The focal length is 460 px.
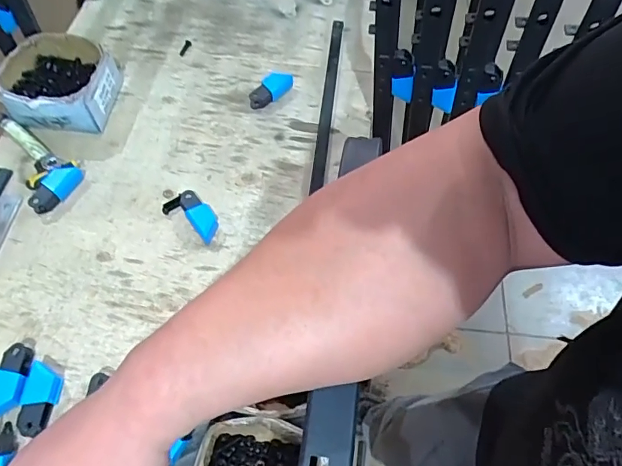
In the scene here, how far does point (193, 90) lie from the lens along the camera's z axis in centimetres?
93.3

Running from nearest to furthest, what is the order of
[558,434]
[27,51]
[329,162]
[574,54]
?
[574,54]
[558,434]
[329,162]
[27,51]

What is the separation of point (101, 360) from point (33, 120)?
0.469 m

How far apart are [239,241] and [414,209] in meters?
0.503

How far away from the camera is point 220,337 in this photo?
239 millimetres

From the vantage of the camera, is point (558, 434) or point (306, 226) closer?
point (306, 226)

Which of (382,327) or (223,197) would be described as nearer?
(382,327)

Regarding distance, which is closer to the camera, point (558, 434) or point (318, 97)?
point (558, 434)

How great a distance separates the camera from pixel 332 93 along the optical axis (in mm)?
932

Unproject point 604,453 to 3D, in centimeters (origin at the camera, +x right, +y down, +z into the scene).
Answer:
(17.0, 12.8, 26.7)

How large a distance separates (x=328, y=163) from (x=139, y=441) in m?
0.620

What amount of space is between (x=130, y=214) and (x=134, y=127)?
212mm

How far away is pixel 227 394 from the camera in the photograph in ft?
0.783

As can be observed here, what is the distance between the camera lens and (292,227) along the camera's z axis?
0.264 metres

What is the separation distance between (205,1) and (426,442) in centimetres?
114.0

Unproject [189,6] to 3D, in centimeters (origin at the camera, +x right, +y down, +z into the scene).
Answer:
(-30.9, -57.7, 117.2)

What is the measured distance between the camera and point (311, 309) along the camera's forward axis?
0.769ft

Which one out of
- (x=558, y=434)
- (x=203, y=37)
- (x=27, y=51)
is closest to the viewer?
(x=558, y=434)

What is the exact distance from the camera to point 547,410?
335 mm

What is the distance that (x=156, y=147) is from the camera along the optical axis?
83.5 cm

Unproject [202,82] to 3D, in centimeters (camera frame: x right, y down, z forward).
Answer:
(-22.4, -31.1, 94.9)

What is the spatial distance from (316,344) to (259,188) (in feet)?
1.830

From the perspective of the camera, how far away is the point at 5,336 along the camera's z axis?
0.637 m
